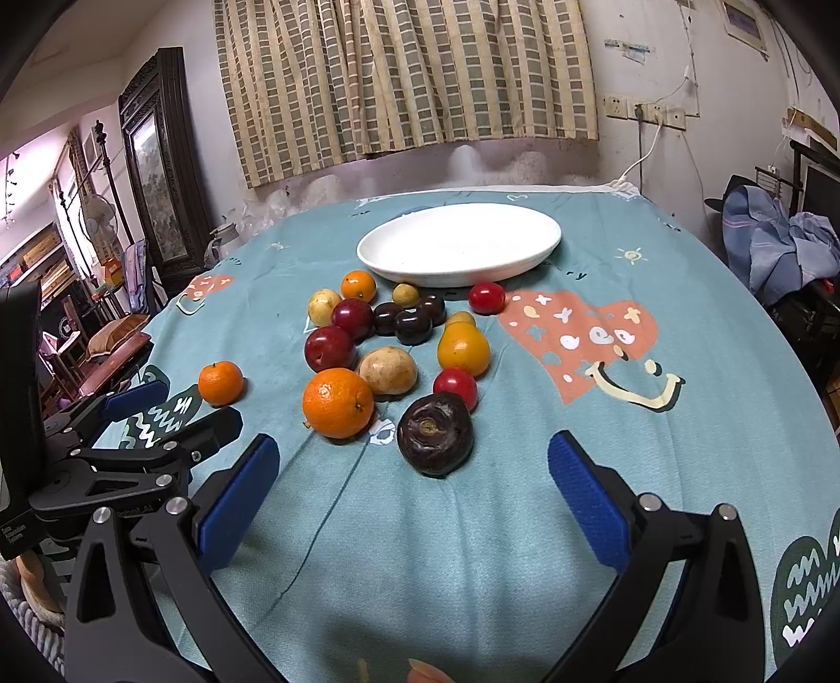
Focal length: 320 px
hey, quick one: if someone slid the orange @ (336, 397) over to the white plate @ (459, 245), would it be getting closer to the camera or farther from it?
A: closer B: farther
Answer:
B
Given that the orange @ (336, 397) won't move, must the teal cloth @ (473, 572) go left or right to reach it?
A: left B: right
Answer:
A
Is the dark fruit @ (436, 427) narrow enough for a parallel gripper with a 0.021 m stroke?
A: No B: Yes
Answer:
A
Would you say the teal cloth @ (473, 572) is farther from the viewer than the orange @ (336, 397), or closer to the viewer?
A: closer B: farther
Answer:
A
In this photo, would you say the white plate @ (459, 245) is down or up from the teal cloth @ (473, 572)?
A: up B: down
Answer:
A
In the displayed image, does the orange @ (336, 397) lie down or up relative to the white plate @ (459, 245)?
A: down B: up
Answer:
A
